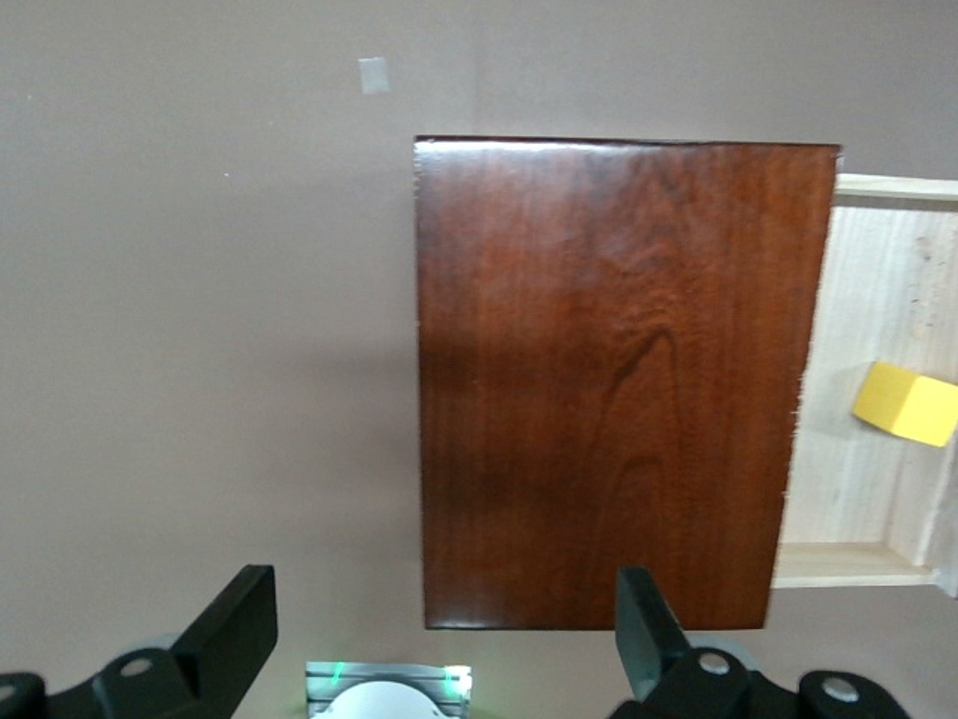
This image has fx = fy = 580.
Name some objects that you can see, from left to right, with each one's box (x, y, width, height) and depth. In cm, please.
brown wooden cabinet: [415, 138, 423, 491]; 37.2 cm
yellow block: [853, 361, 105, 85]; 44.3 cm

